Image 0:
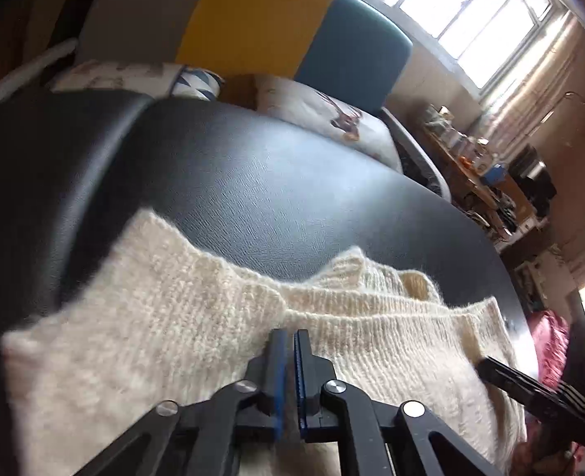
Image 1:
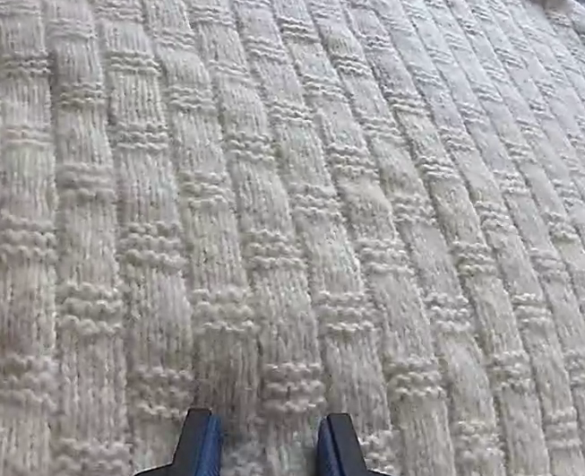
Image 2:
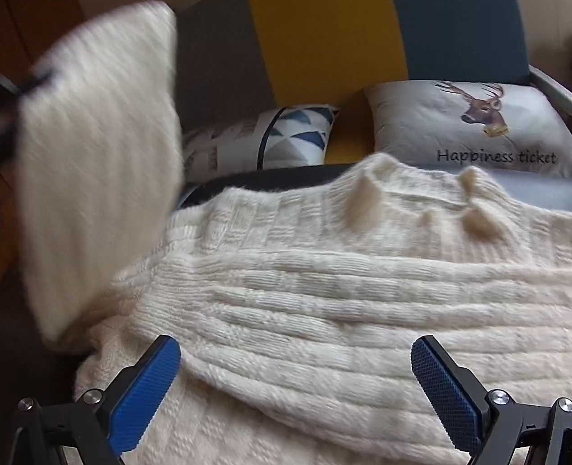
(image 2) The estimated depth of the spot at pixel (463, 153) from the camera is 42 cm.
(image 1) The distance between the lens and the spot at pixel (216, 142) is 17 cm.
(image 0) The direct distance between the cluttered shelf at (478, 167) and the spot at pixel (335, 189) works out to 143 cm.
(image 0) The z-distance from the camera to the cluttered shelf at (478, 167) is 116 cm.
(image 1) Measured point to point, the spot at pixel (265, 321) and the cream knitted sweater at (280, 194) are 4 cm apart.
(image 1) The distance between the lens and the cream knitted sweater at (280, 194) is 16 cm.
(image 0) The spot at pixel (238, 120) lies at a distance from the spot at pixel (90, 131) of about 17 cm.
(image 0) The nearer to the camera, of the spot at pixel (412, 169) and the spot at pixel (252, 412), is the spot at pixel (252, 412).
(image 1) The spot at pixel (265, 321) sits 14 cm from the camera.
